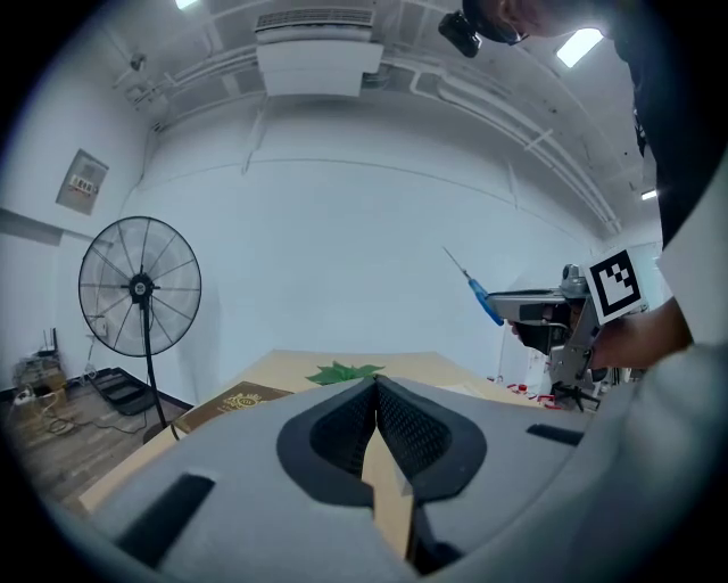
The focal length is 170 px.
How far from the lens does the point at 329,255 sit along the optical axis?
3.456 feet

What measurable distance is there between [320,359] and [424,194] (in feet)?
4.406

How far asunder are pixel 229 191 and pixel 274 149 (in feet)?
1.597

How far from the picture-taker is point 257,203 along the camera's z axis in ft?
3.281

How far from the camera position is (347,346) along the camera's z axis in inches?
40.78

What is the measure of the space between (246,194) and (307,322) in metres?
1.026

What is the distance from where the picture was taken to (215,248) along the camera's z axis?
939 millimetres

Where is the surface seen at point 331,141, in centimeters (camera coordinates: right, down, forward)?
(-28.6, -120.5, 110.4)

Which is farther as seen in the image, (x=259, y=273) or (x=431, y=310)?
(x=431, y=310)

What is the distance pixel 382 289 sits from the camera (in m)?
1.090

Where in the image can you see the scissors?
(478,295)

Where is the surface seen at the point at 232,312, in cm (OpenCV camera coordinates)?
(-87.0, 13.1, 94.3)

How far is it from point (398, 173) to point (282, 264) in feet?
3.550

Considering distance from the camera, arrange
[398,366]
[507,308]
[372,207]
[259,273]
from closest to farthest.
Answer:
1. [507,308]
2. [398,366]
3. [259,273]
4. [372,207]

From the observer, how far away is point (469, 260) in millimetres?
1205

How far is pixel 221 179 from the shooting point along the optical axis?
954 millimetres

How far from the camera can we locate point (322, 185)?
107.4 cm

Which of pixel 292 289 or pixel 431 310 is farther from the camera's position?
pixel 431 310
